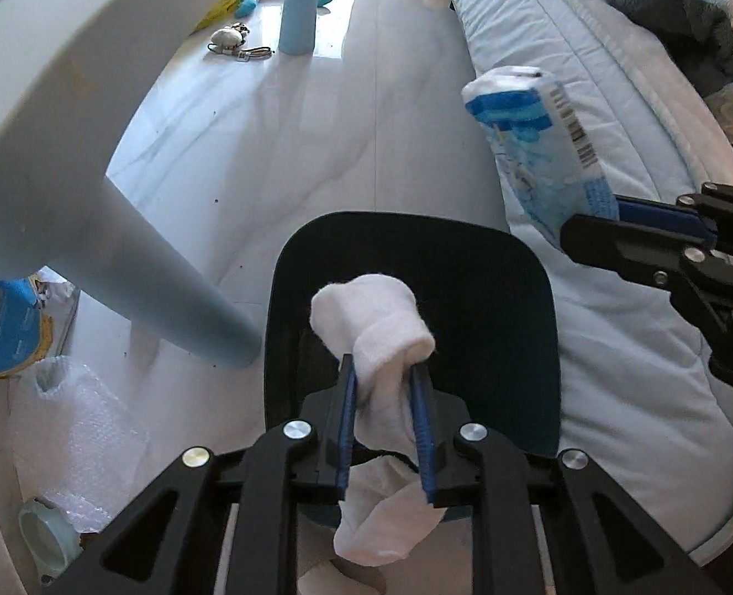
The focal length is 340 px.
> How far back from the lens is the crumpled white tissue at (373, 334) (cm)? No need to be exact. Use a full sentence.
The crumpled white tissue at (373, 334) appears at a camera distance of 11 cm.
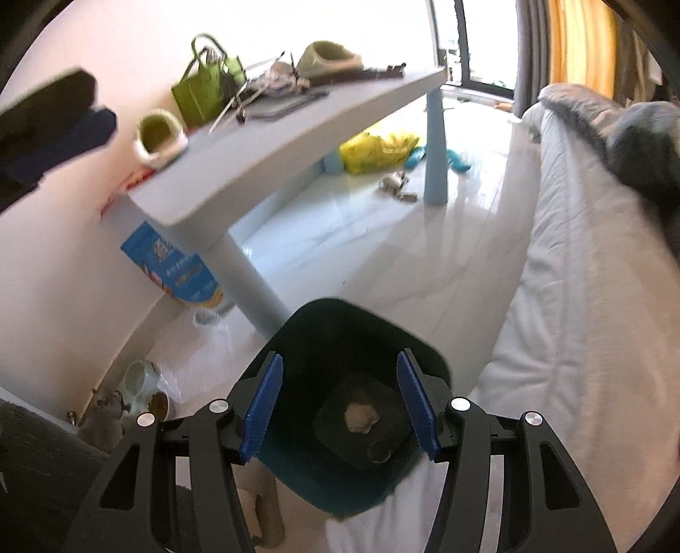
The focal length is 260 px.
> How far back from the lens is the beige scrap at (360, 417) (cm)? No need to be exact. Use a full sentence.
The beige scrap at (360, 417) appears at a camera distance of 46 cm.
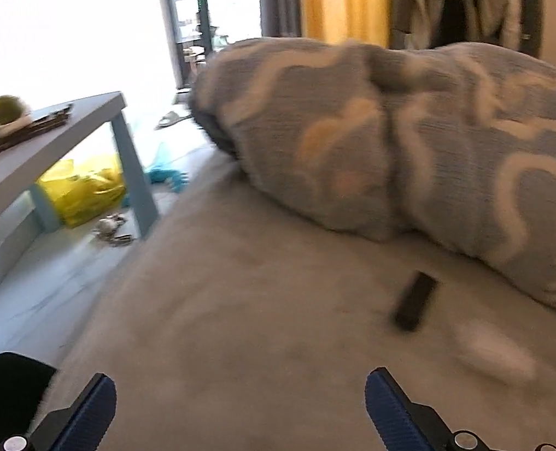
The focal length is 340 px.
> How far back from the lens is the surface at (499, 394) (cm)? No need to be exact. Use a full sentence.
The surface at (499, 394) appears at a camera distance of 17 cm.
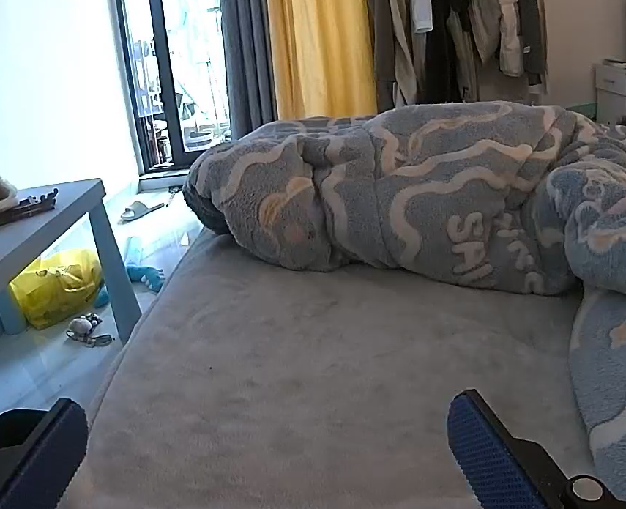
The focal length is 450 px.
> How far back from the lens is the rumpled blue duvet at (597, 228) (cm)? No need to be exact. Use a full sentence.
The rumpled blue duvet at (597, 228) appears at a camera distance of 36 cm.
